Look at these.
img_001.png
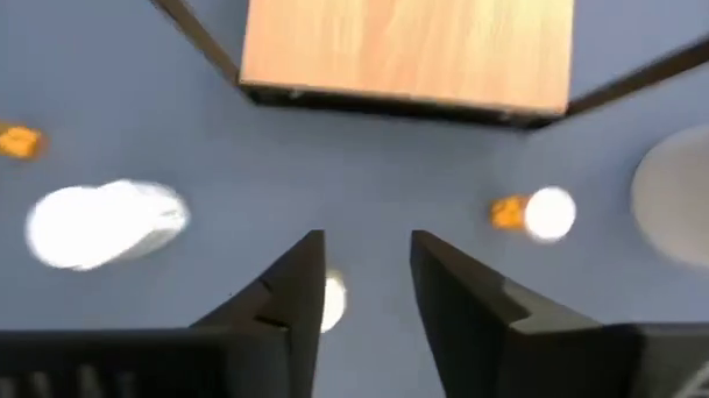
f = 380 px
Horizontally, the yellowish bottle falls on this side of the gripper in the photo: left
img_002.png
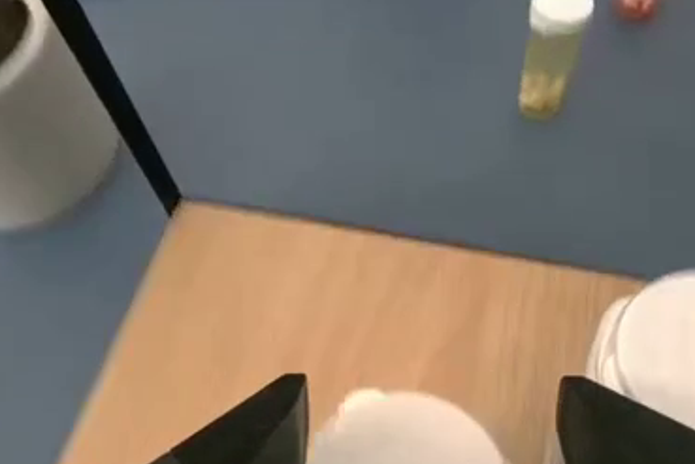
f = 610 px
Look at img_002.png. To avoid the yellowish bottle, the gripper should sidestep left.
